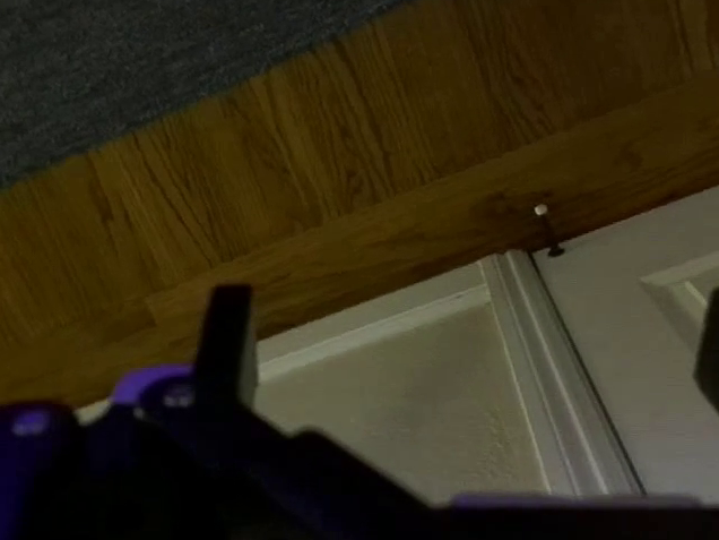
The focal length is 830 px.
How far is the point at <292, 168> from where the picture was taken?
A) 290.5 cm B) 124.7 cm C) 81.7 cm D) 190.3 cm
B
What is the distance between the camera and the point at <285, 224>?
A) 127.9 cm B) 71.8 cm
A
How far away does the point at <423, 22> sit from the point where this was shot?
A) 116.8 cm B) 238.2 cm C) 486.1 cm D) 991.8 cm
A
